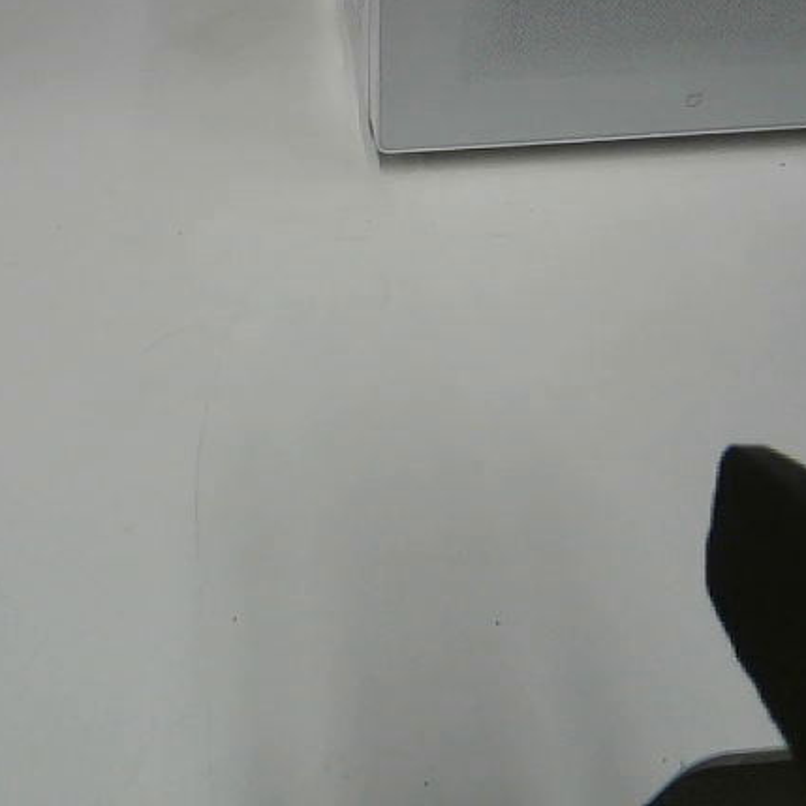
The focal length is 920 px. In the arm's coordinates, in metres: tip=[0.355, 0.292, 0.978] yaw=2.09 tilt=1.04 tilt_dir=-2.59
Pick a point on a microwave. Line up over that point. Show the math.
Microwave: at (513, 25)
Spot straight below the gripper: below the picture
Error right in the picture ~ 0.079 m
Error up in the picture ~ 0.354 m
Picture right, in the arm's axes = (cos(yaw), sin(yaw)) = (cos(2.09), sin(2.09)) = (-0.496, 0.868)
Picture up, in the arm's axes = (-sin(yaw), cos(yaw)) = (-0.868, -0.496)
Move = error right * picture right + error up * picture up = 0.079 * (-0.496, 0.868) + 0.354 * (-0.868, -0.496) = (-0.346, -0.107) m
New position = tip + move = (0.355, 0.292) + (-0.346, -0.107) = (0.009, 0.185) m
Distance to move = sqrt((-0.346)**2 + (-0.107)**2) = 0.362 m
Lined up before moving (within 0.02 m)? 0.362 >= 0.02, so no
